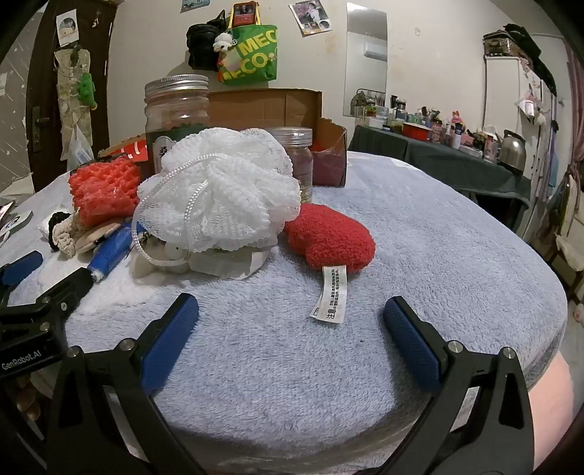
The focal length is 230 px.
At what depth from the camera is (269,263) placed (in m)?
0.14

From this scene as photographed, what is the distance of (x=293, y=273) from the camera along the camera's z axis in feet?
0.44

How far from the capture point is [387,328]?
98mm

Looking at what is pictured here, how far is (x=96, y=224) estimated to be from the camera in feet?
0.42

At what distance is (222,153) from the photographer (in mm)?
114

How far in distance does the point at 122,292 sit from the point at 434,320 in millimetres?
185

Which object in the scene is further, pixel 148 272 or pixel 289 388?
pixel 148 272

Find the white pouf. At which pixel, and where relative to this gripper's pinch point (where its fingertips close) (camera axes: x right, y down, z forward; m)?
[223, 190], offset (-0.033, -0.057, -0.026)

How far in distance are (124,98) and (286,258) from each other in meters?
1.85

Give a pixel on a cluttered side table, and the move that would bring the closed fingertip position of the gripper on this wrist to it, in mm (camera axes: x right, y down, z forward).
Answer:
(456,146), offset (1017, -563, 892)

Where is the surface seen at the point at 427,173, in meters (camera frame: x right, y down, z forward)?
(0.585, -0.256, 0.809)

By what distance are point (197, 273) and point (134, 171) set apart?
0.364ft

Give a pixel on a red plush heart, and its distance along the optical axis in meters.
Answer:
(330, 239), 0.125 meters

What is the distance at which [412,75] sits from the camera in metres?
1.12

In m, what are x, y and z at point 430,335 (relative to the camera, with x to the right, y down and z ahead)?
(0.055, 0.040, 0.069)

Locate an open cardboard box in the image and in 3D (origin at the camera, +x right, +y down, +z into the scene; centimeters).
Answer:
(288, 110), at (-0.2, -26.9, 44.2)

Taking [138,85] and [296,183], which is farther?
[138,85]

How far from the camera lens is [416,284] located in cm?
12.5

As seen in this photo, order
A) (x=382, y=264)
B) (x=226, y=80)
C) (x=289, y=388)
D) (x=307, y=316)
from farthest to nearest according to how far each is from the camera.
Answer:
1. (x=226, y=80)
2. (x=382, y=264)
3. (x=307, y=316)
4. (x=289, y=388)

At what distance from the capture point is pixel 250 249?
0.447 ft

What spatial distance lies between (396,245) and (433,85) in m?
1.76
